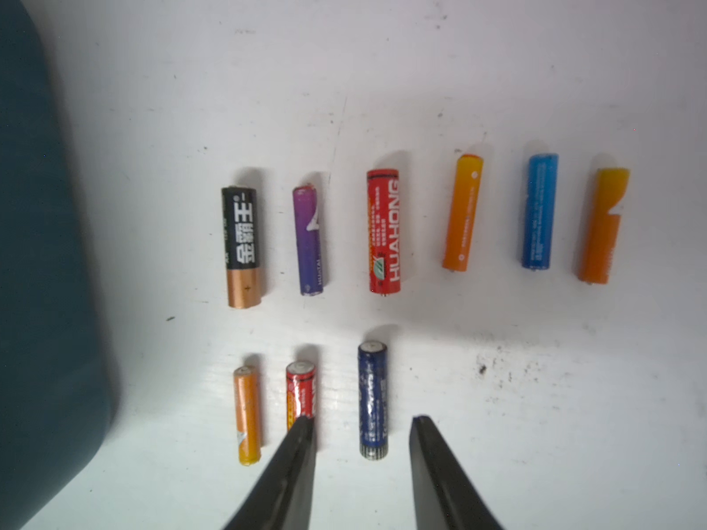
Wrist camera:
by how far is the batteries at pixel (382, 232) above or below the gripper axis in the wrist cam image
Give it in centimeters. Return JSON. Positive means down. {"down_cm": -4.5}
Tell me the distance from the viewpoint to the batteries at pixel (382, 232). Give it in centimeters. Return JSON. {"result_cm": 11.8}
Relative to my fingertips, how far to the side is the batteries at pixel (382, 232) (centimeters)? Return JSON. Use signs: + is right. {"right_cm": 1.0}
